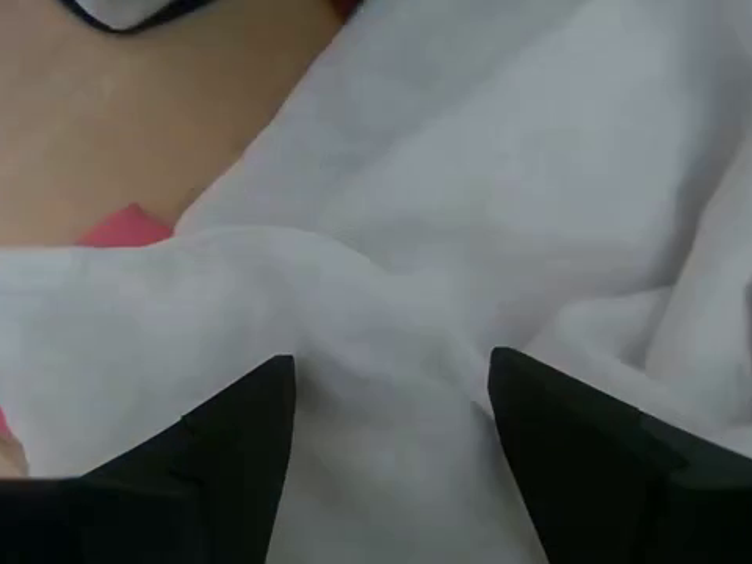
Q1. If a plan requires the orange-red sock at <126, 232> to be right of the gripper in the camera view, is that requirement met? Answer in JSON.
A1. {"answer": "no"}

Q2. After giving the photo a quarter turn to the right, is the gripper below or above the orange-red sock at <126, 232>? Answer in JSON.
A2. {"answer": "below"}

